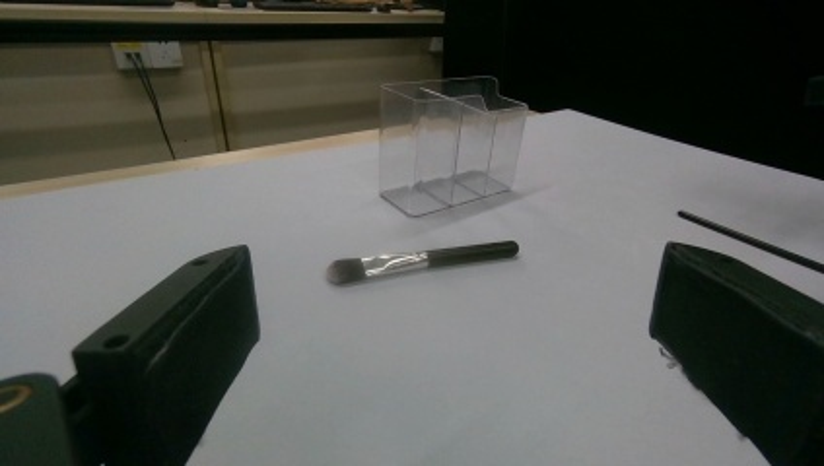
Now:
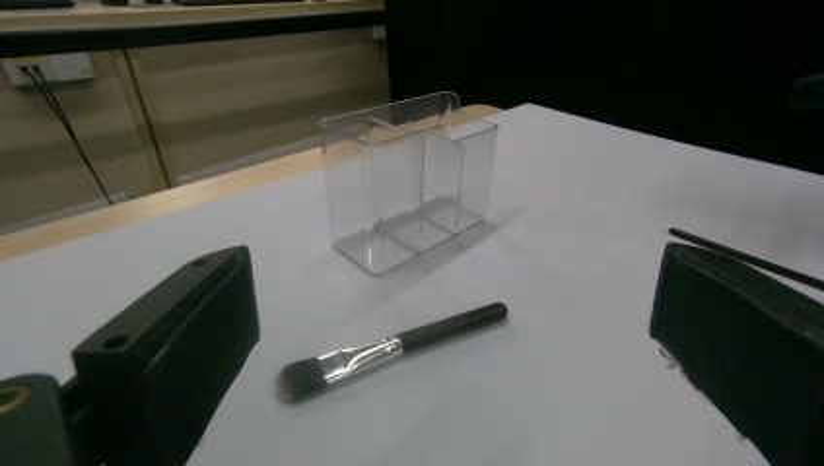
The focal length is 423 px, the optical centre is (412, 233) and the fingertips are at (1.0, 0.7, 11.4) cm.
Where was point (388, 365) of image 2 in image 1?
[415, 273]
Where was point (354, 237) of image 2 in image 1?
[398, 190]
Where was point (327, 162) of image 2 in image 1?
[383, 123]
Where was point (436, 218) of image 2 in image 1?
[468, 184]
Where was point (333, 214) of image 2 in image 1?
[382, 167]
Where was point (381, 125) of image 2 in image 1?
[431, 93]
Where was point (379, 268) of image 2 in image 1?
[417, 212]
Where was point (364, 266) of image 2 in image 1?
[404, 210]
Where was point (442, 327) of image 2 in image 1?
[462, 251]
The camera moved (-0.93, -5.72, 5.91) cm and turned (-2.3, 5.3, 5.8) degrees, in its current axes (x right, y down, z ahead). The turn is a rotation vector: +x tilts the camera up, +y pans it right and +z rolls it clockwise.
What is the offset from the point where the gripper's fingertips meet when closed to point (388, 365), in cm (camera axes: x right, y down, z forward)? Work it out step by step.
Same point in image 1: (415, 273)
Lens distortion: small
Without the rotation = (415, 273) rotated by (2.3, -5.3, -5.8) degrees = (379, 258)
Disparity in y = 258 − 365 = -107 px
Pixels from centre = 258 − 233 = 25 px
Depth = (focal length × move down − pixels from centre × move ahead) ÷ disparity = (423 × (-5.72) − 25 × 5.91) ÷ (-107) = (-2419.56 − 147.75) ÷ (-107) = -2567.31 ÷ (-107) = 24.0 cm
Right of the camera = (x − centre x) × depth ÷ focal length = (388 − 412) × 24.0 ÷ 423 = -1.4 cm
Down from the camera = (y − centre y) × depth ÷ focal length = (365 − 233) × 24.0 ÷ 423 = 7.5 cm
Offset = (right, down, depth) − fingertips = (-1.4, 7.5, 24.0) − (1.0, 0.7, 11.4) = (-2.4, 6.8, 12.6) cm
If I closed now, would that point be between the fingertips? no
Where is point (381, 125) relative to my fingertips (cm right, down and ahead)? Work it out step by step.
Same point in image 1: (431, 93)
Lens distortion: small
Without the rotation = (431, 93) rotated by (2.3, -5.3, -5.8) degrees = (377, 74)
Disparity in y = 74 − 125 = -51 px
Pixels from centre = 74 − 233 = -159 px
Depth = (focal length × move down − pixels from centre × move ahead) ÷ disparity = (423 × (-5.72) − (-159) × 5.91) ÷ (-51) = (-2419.56 − (-939.69)) ÷ (-51) = -1479.87 ÷ (-51) = 29.0 cm
Right of the camera = (x − centre x) × depth ÷ focal length = (381 − 412) × 29.0 ÷ 423 = -2.1 cm
Down from the camera = (y − centre y) × depth ÷ focal length = (125 − 233) × 29.0 ÷ 423 = -7.4 cm
Offset = (right, down, depth) − fingertips = (-2.1, -7.4, 29.0) − (1.0, 0.7, 11.4) = (-3.1, -8.1, 17.6) cm
If I closed now, would that point be between the fingertips? no
